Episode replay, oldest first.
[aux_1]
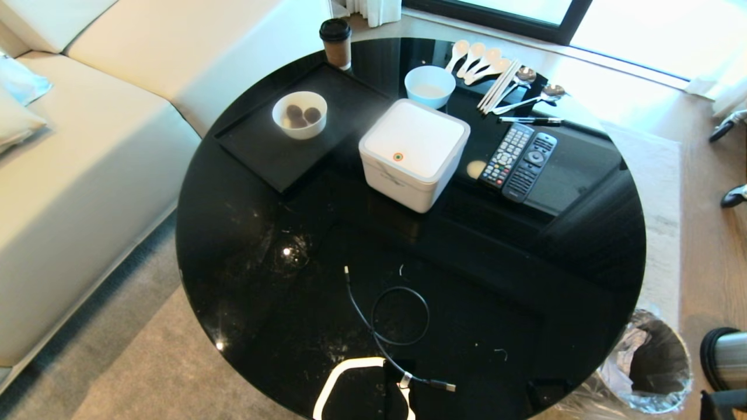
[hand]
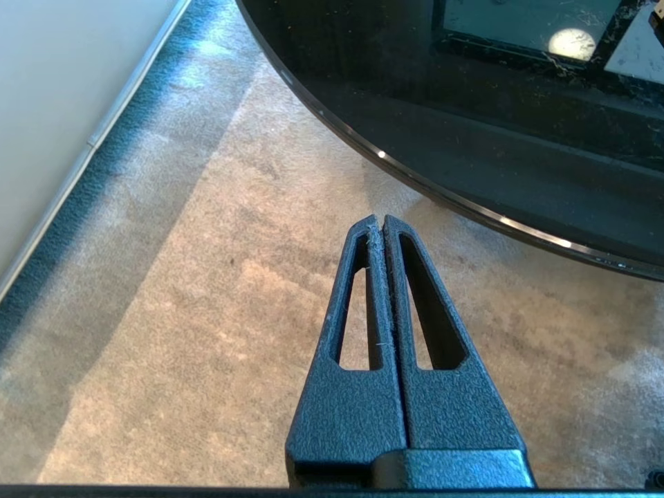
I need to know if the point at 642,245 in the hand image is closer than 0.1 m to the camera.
No.

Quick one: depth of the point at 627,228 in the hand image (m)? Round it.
0.28

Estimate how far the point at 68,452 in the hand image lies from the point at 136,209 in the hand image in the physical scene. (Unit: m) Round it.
0.42

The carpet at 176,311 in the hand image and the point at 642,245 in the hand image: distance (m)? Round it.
0.68

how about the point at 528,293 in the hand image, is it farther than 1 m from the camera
No.

